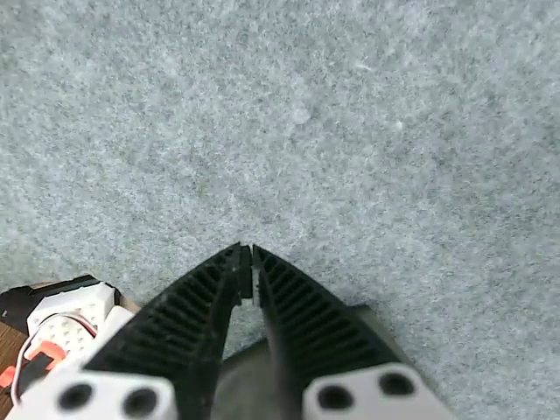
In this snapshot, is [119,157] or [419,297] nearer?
[119,157]

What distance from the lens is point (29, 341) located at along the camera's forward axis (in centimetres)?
25.9

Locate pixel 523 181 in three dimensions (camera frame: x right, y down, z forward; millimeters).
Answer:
(128, -12, 205)

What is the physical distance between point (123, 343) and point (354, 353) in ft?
0.17

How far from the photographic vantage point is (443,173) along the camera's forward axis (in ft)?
0.68

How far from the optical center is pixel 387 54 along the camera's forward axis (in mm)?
181

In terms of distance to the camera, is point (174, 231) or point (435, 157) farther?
point (174, 231)

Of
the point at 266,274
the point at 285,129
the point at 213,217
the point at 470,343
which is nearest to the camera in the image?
the point at 266,274

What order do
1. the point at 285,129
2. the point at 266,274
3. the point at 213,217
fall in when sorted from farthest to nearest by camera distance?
the point at 213,217 > the point at 285,129 > the point at 266,274

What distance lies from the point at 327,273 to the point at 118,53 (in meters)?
0.16

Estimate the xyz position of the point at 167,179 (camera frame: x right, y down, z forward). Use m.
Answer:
(-0.059, -0.013, 0.219)

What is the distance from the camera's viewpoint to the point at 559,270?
23.1 centimetres

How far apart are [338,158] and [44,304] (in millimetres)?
206

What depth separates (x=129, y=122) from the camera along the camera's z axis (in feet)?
0.67

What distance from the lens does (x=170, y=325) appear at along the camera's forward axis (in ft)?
0.31

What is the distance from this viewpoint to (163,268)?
24.7 cm

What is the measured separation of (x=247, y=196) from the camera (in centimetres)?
22.0

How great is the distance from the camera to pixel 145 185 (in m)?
0.22

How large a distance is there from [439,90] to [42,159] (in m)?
0.21

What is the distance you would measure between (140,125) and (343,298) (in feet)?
0.52

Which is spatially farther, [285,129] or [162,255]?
[162,255]

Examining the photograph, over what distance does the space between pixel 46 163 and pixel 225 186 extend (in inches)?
3.86

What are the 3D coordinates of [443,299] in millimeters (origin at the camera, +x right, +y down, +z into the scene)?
(104, 59, 247)
